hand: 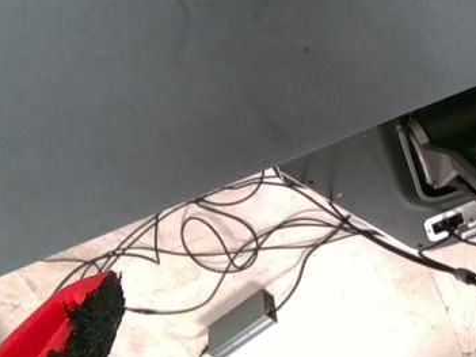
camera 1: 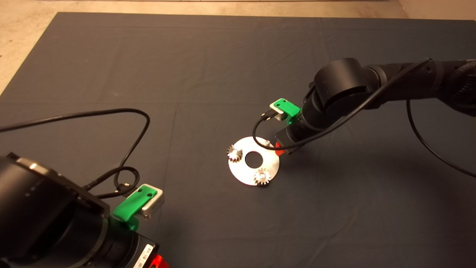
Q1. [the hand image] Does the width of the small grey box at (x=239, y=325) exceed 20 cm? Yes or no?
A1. No.

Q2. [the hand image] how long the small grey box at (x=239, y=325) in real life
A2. 23 cm.

